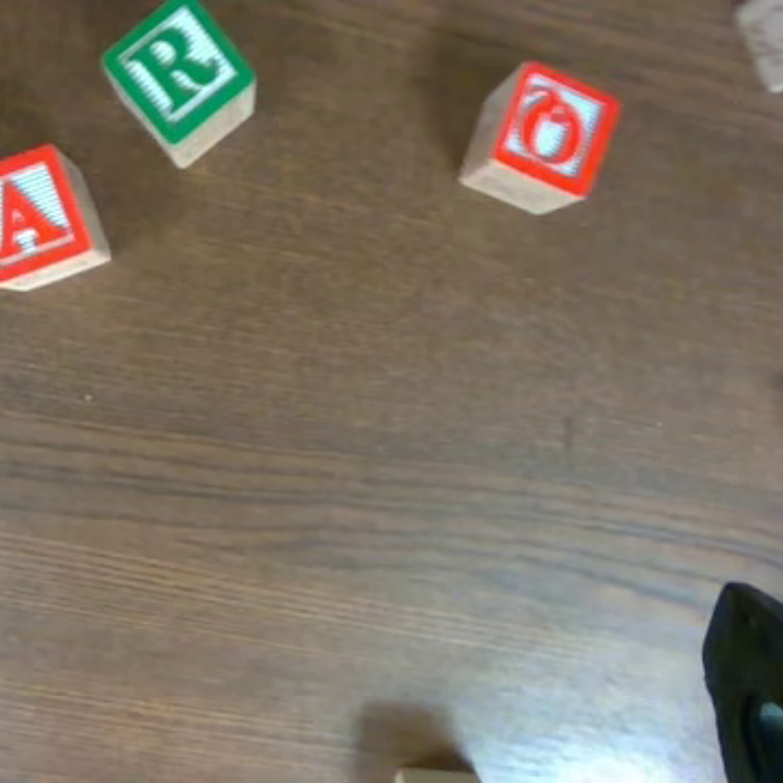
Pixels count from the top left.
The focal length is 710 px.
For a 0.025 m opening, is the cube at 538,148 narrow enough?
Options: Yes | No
No
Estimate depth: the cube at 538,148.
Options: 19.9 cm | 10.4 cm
19.9 cm
